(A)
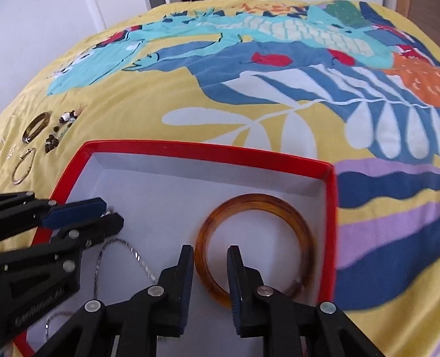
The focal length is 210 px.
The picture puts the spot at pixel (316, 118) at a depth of 18.3 cm.
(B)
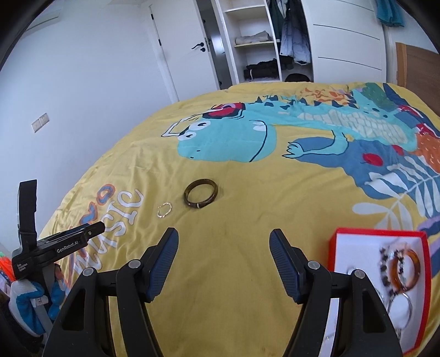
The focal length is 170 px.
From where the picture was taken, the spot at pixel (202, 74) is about 154.3 cm away.
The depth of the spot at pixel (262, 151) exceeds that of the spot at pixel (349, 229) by 23.1 cm.
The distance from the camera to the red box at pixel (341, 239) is 20.0 cm.
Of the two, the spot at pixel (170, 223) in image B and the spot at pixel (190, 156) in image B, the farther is the spot at pixel (190, 156) in image B.
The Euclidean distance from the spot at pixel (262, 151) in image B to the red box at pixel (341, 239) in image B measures 28.4 cm.
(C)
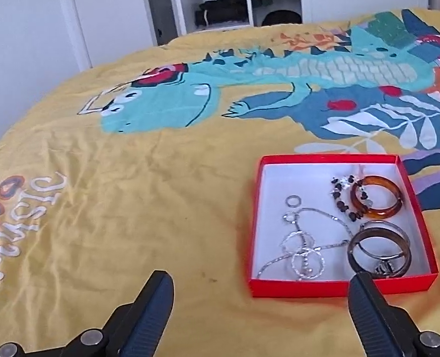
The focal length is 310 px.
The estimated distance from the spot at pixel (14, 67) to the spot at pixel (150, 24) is 99.2 cm.
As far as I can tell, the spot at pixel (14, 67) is 169.0 cm from the camera.
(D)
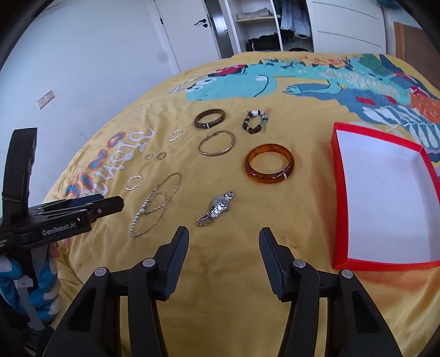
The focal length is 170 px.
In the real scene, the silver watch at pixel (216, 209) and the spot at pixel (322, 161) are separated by 16.5 cm, point to point.
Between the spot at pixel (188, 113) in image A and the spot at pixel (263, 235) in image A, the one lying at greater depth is the spot at pixel (188, 113) in image A.
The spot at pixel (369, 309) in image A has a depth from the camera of 9.1 cm.
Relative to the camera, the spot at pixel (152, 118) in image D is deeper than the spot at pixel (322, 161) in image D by 25.5 cm.
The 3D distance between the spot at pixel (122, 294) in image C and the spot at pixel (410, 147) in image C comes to 48.4 cm.
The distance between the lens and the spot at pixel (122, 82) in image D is 133.3 cm.
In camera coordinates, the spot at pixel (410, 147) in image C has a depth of 44.3 cm.
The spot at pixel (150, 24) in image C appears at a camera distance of 184.7 cm.
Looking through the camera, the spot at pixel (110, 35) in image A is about 61.6 cm away.
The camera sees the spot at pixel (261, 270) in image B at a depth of 21.7 cm.
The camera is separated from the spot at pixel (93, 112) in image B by 114.7 cm.
